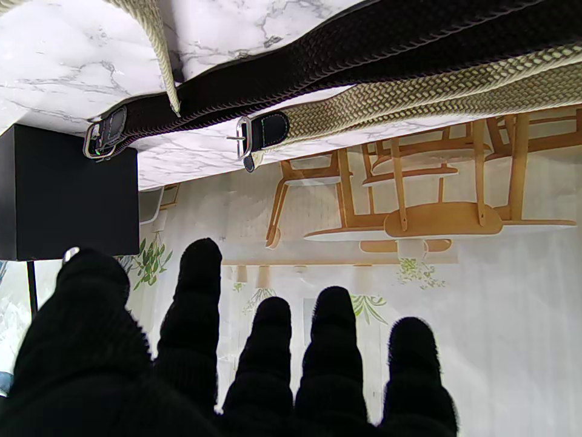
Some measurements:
The spot at column 488, row 333 appears at a camera distance of 22 inches.
Looking through the camera, the spot at column 427, row 273 is about 24 inches away.
In this photo, of the spot at column 492, row 187 and the spot at column 260, row 244, the more distant one is the spot at column 260, row 244.
In the comparison between the spot at column 269, row 204 and the spot at column 464, row 273, the closer to the camera is the spot at column 464, row 273.
